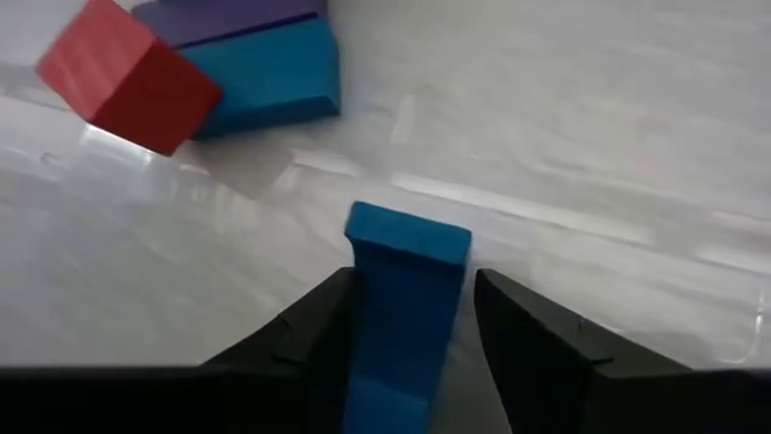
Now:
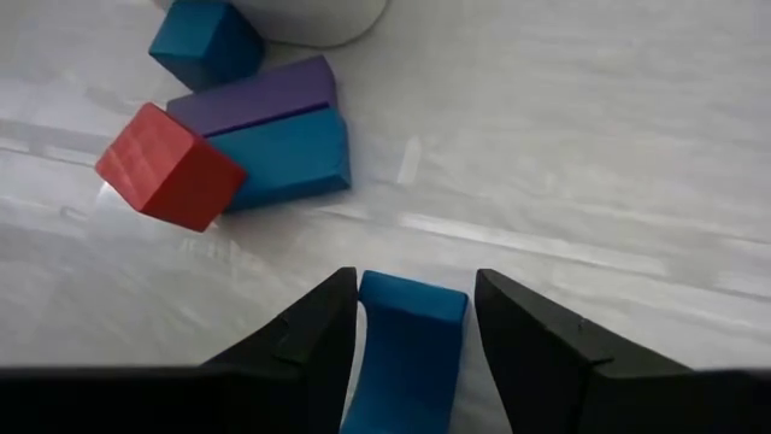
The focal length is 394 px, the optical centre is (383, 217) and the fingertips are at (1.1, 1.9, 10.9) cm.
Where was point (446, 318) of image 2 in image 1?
[444, 259]
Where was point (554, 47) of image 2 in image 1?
out of view
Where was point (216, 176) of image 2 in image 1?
[183, 89]
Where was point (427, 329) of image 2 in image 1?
[419, 270]
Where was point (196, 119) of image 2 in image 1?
[166, 28]
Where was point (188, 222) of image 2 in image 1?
[152, 143]
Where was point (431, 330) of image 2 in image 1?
[427, 273]
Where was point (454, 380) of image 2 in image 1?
[449, 327]
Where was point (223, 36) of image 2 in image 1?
out of view
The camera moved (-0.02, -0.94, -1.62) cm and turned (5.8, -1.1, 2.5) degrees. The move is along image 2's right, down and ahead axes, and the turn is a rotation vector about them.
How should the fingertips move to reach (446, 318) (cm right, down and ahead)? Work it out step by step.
In image 1: (444, 259)
Lens distortion: small
With the camera's turn undone = (444, 259) rotated by (-5.8, 1.1, -2.5) degrees = (455, 297)
Disparity in y = 297 - 318 = -21 px
Pixels from centre = 297 - 217 = 80 px
Depth = (focal length × move down - pixels from centre × move ahead) / disparity = (394 × (-0.94) - 80 × (-1.62)) / (-21) = (-370.36 - (-129.6)) / (-21) = -240.76 / (-21) = 11.5 cm
Right of the camera = (x - centre x) × depth / focal length = (446 - 383) × 11.5 / 394 = 1.8 cm
Down from the camera = (y - centre y) × depth / focal length = (318 - 217) × 11.5 / 394 = 2.9 cm
Offset = (right, down, depth) - fingertips = (1.8, 2.9, 11.5) - (1.1, 1.9, 10.9) = (0.7, 1.0, 0.6) cm
Between the fingers? maybe
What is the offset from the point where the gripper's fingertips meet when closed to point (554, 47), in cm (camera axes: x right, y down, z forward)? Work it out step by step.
In image 1: out of view, so can't triangulate
Depth by eye ≈ 15.1 cm
Right of the camera = (x - centre x) × depth / focal length = (554 - 383) × 15.1 / 394 = 6.6 cm
Down from the camera = (y - centre y) × depth / focal length = (47 - 217) × 15.1 / 394 = -6.5 cm
Offset = (right, down, depth) - fingertips = (6.6, -6.5, 15.1) - (1.1, 1.9, 10.9) = (5.5, -8.4, 4.2) cm
Between the fingers? no
